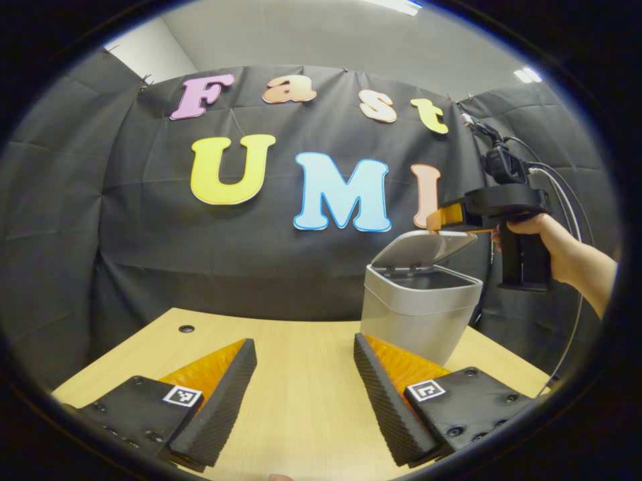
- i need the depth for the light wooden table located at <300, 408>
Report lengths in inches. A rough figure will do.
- approximately 13 inches
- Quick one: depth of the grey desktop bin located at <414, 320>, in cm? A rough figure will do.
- approximately 33 centimeters
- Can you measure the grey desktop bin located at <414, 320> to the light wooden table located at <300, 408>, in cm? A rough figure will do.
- approximately 32 centimeters
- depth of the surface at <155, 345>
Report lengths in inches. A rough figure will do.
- approximately 17 inches
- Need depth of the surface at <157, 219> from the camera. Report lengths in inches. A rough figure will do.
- approximately 27 inches
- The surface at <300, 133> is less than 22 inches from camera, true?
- no
